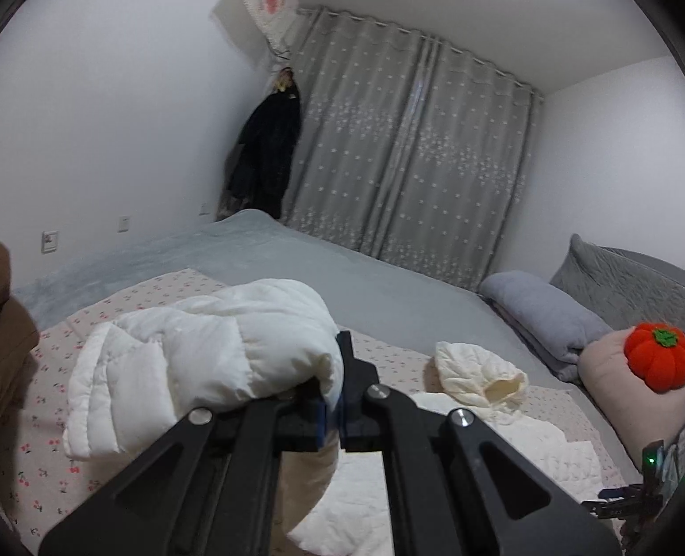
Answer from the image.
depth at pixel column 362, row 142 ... 2.08 m.
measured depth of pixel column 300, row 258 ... 1.01 m.
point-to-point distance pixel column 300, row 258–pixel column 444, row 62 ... 2.34 m.
